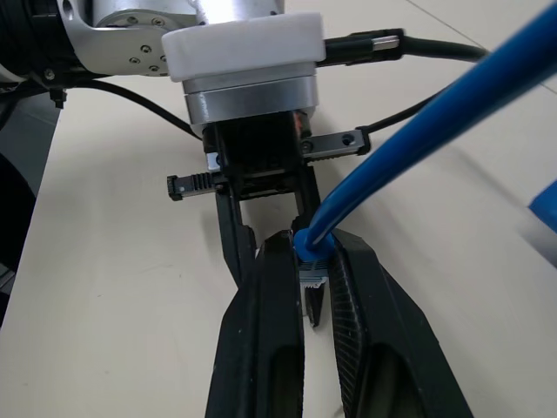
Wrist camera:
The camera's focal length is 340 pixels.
<question>How far into the scene is the surface at [312, 27], counting from the camera? A rough figure will do. Don't use digits.</question>
<answer>Four inches</answer>
<question>How far into the scene is the surface at [107, 30], counting from the camera? A rough figure will do. Don't use digits.</question>
<answer>Six inches</answer>
<question>How far into the scene is the surface at [111, 58], counting from the camera? A rough figure will do. Don't use digits.</question>
<answer>Seven inches</answer>
<question>How far into the scene is the surface at [163, 28], counting from the camera? A rough figure will do. Don't use digits.</question>
<answer>Six inches</answer>
<question>How far into the scene is the surface at [232, 249], counting from the camera? A rough figure will do. Don't use digits.</question>
<answer>Six inches</answer>
<question>How far into the scene is the surface at [370, 279], counting from the camera? A rough figure will do. Don't use digits.</question>
<answer>Three inches</answer>
<question>Where along the depth axis is the surface at [449, 30], counting from the camera? A rough figure will do. Don't use digits.</question>
<answer>Fourteen inches</answer>
<question>If I drew a straight line from the surface at [107, 30] to the surface at [370, 279], how long would it be? A rough figure will do. Don't use digits.</question>
<answer>Seven inches</answer>
